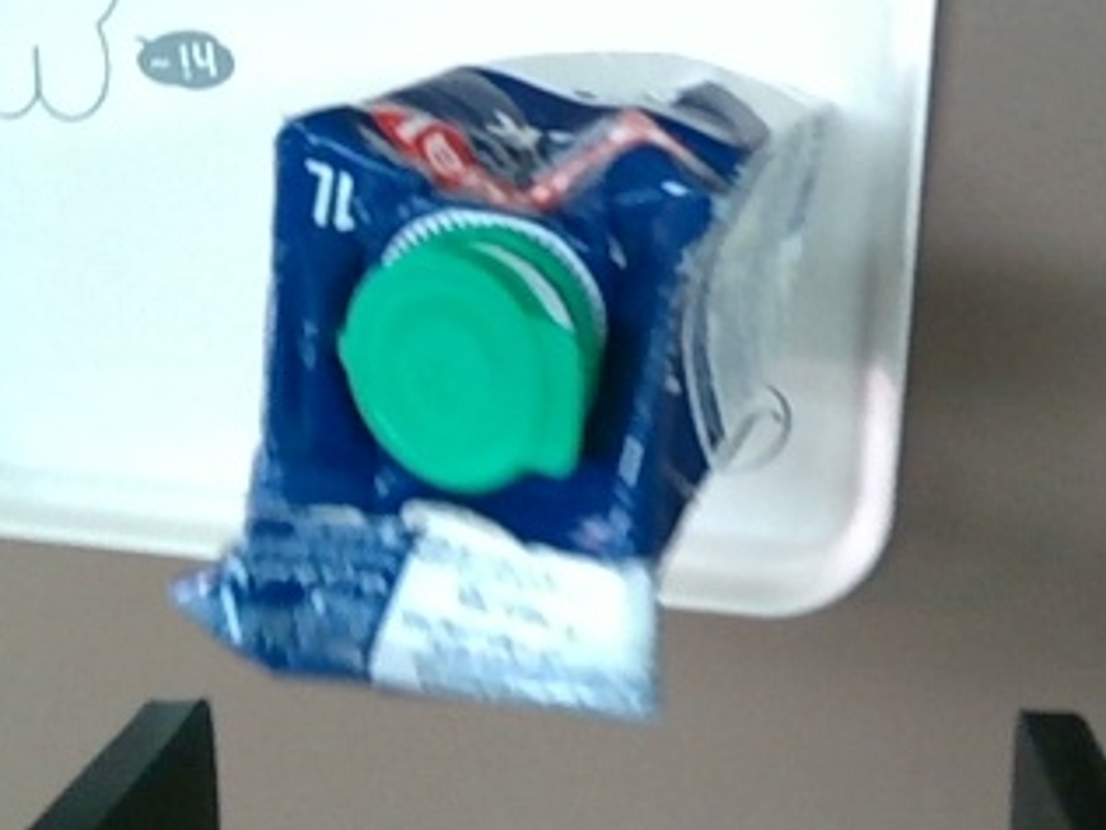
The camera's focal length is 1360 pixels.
1. How far does the green cap @ (474, 330) lie from the point of view of this shot? Tell me briefly.
I'd estimate 6.0 inches.
2. How wide should I open the fingers to get around the green cap @ (474, 330)? Tell me briefly.
Around 1.2 inches, I'd say.
